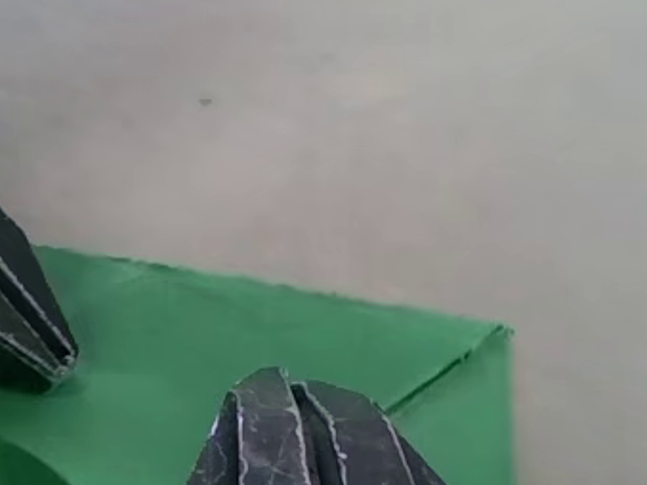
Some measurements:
the surface at (x=346, y=401) vs the surface at (x=497, y=390), which is further away
Answer in a sentence. -> Of the two, the surface at (x=346, y=401) and the surface at (x=497, y=390), the farther is the surface at (x=497, y=390).
Determine the distance from the surface at (x=430, y=394) to the surface at (x=497, y=390). (in cm) Answer in a sentence. -> Taking depth into account, the surface at (x=430, y=394) and the surface at (x=497, y=390) are 1.1 centimetres apart.
For this image, is the camera closer to the surface at (x=327, y=436) or not, when compared with the surface at (x=60, y=415)? -> yes
How far are the surface at (x=287, y=394) and the surface at (x=60, y=415) from each other? (in cm) Answer in a sentence. -> The estimated distance from the surface at (x=60, y=415) to the surface at (x=287, y=394) is 3.7 centimetres.
Which would the camera see as farther away: the surface at (x=287, y=394) or the surface at (x=430, y=394)? Answer in a sentence. -> Of the two, the surface at (x=287, y=394) and the surface at (x=430, y=394), the farther is the surface at (x=430, y=394).
The surface at (x=565, y=428) is how far from the camera? (in cm) Answer in a sentence. -> The range from the camera to the surface at (x=565, y=428) is 11.4 centimetres.
